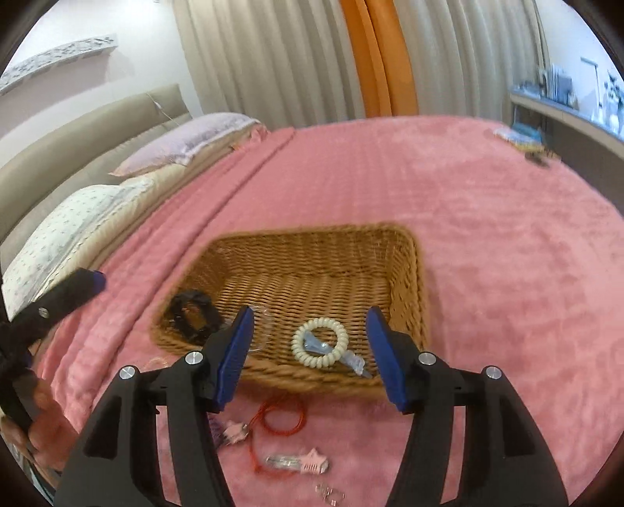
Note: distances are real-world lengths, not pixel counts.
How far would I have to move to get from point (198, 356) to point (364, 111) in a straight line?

approx 189.0 cm

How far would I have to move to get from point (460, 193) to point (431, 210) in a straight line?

approx 9.1 cm

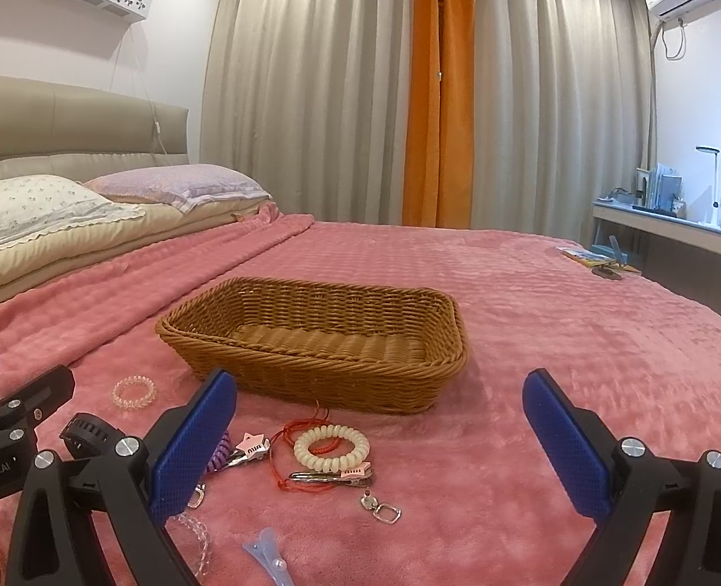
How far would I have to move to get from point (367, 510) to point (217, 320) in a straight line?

approx 28.4 cm

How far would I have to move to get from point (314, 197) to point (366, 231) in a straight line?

approx 90.7 cm

